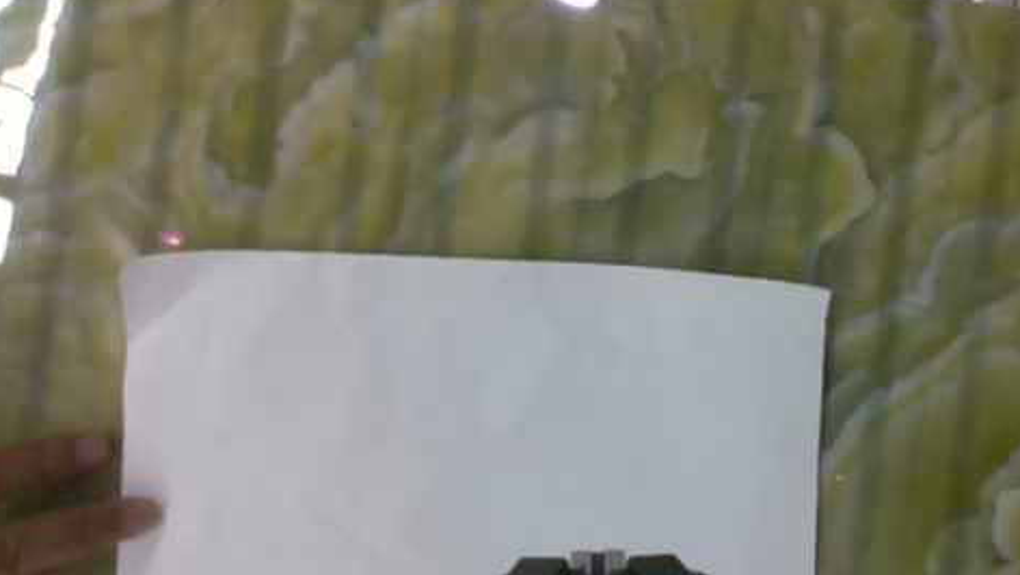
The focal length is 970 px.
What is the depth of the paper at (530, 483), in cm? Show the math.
True size ≈ 29.7 cm
Endpoints: (123, 473), (816, 491)
Size in the image = √((816 - 123)² + (491 - 473)²) = 693 px
Distance from the camera = focal length · true size / size in the image = 970 · 29.7 / 693 = 41.6 cm
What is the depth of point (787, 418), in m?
0.430
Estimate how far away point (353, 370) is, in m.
0.418
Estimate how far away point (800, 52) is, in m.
0.432
